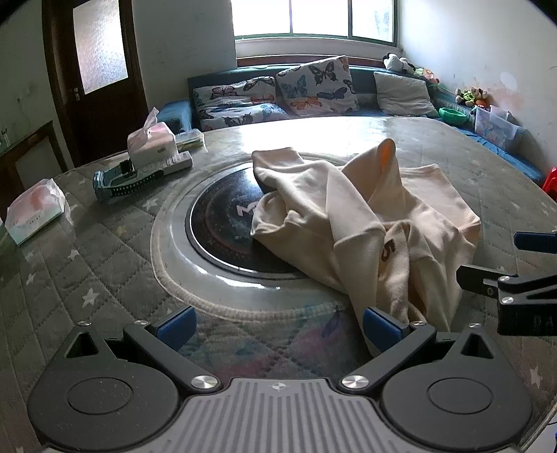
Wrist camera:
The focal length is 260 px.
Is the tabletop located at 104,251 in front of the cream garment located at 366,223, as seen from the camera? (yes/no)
no

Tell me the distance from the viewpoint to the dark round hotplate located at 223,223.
29.7 centimetres

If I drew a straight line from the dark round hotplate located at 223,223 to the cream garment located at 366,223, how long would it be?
16.7 centimetres

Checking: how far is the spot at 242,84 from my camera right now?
162.5 centimetres

